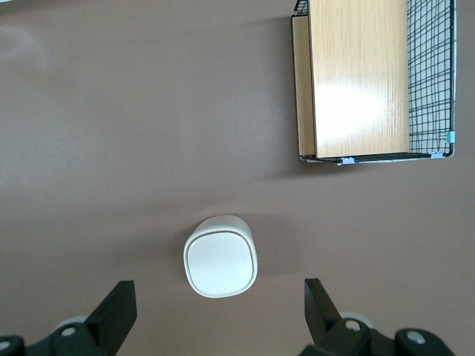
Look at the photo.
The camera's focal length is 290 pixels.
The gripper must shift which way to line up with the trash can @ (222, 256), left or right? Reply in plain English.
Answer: Left for the trash can @ (222, 256).
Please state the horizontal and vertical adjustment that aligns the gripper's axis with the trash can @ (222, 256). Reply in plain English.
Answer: It's 26mm to the left and 134mm down.
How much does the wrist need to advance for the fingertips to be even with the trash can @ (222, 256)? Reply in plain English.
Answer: 350mm.
